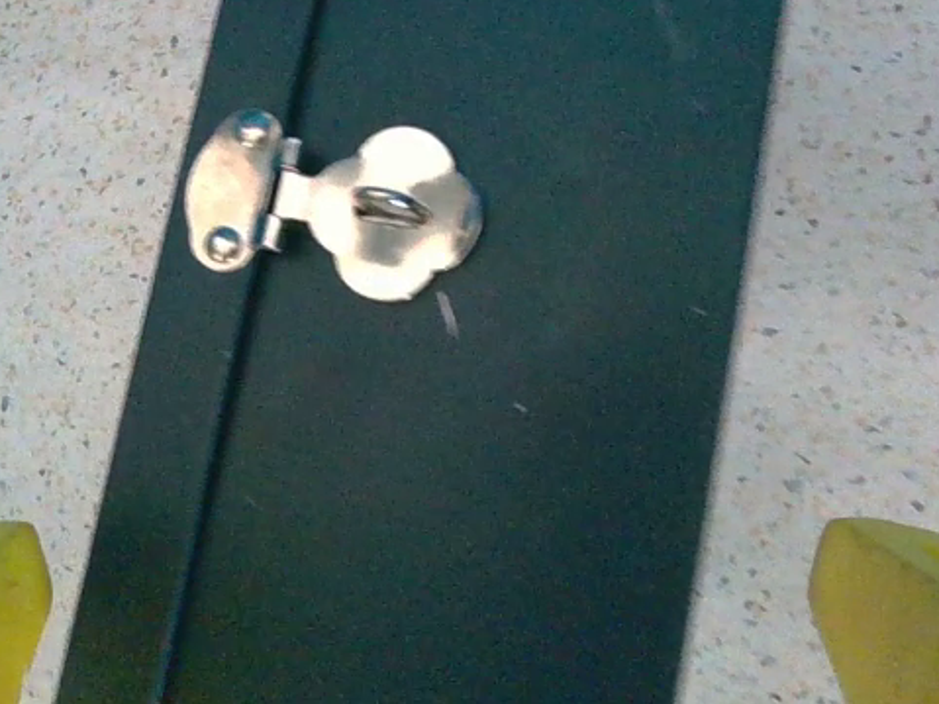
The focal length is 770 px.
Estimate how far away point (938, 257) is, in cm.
19.2
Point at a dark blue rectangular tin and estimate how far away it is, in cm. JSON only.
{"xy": [571, 93], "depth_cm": 9.7}
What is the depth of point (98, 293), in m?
0.266
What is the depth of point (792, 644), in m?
0.187
